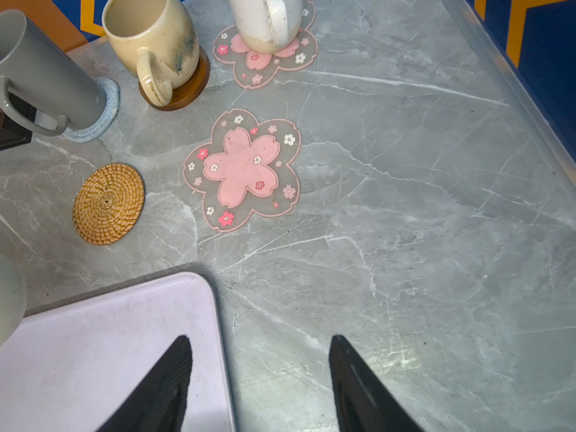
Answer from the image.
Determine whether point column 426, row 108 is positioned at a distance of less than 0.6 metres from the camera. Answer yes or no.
yes
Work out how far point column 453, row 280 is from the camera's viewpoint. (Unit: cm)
Looks like 25.1 centimetres.
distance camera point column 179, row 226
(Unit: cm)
Point column 179, row 226 sits about 28.7 centimetres away.
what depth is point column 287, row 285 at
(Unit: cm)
Around 26.1 centimetres.
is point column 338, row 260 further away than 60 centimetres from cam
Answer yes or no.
no
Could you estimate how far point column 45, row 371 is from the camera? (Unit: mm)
Around 257 millimetres.
